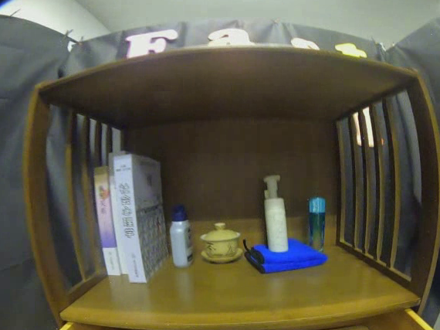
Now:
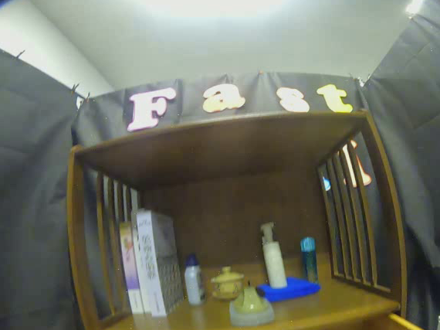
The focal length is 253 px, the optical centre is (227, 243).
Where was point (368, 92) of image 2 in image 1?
[391, 58]
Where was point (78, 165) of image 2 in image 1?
[44, 100]
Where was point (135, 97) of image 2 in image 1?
[132, 38]
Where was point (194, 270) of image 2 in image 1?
[181, 226]
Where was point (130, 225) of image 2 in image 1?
[107, 170]
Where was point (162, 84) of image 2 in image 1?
[163, 26]
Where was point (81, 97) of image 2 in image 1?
[73, 41]
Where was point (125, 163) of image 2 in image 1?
[107, 97]
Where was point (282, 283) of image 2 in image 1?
[282, 246]
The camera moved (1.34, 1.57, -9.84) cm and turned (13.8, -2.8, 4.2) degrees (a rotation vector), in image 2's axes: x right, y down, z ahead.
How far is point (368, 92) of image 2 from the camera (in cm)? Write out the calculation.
Match in image 1: (391, 58)
Lens distortion: too large to triangulate
Estimated depth ≈ 108.6 cm
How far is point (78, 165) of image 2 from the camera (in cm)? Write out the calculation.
Match in image 1: (44, 100)
Lens distortion: too large to triangulate
Estimated depth ≈ 39.3 cm
